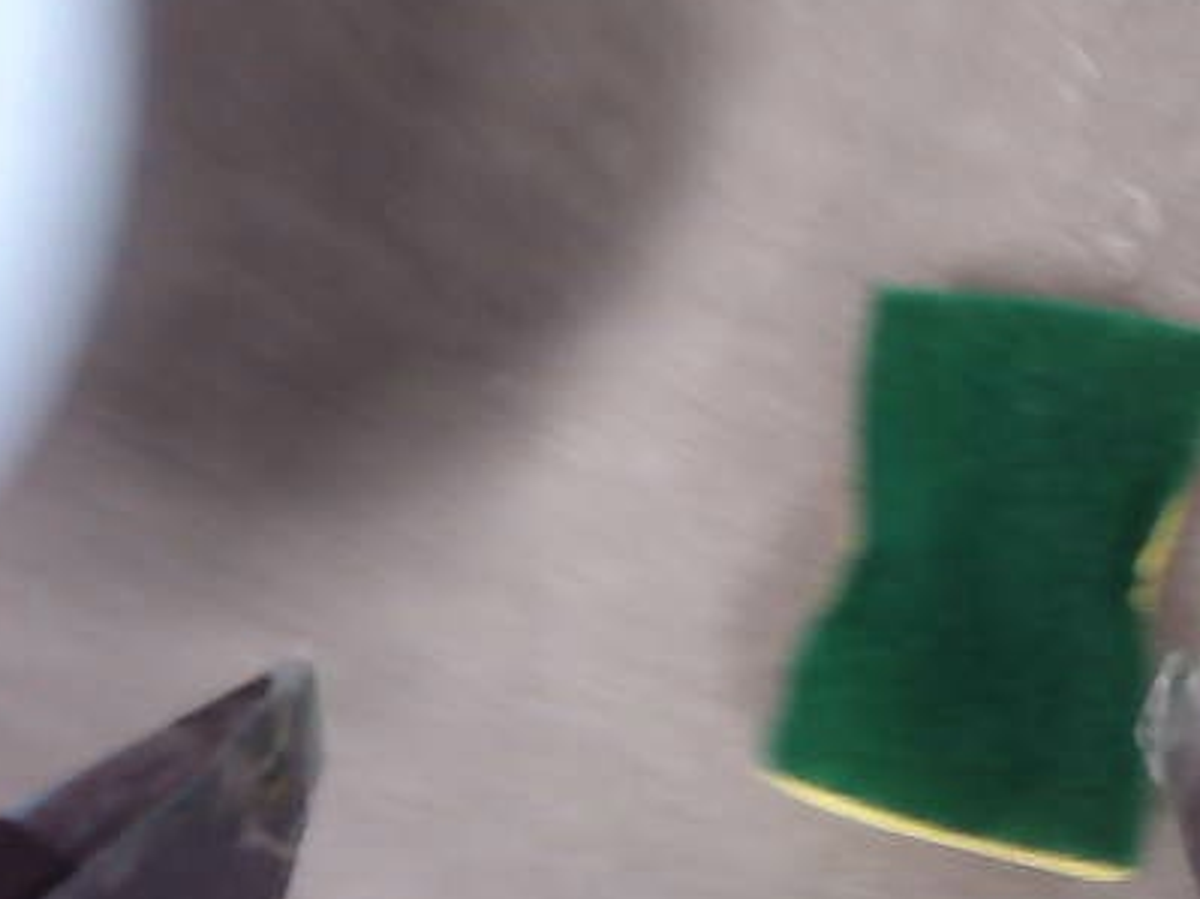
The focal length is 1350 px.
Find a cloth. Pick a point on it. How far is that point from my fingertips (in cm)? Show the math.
Where the fingertips would meet: pixel (744, 696), depth ≈ 13.4 cm
Cloth: pixel (1000, 575), depth ≈ 24.6 cm
Forward = object depth − fingertip depth = 24.6 − 13.4 = 11.2 cm
Right of the fingertips ≈ 4.6 cm
Down from the fingertips ≈ 0.0 cm
Total distance = √(forward² + right² + down²) = √(11.2² + 4.6² + 0.0²) = 12.1 cm
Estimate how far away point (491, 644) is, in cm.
29.6
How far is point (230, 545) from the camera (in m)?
0.313
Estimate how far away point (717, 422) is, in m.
0.302
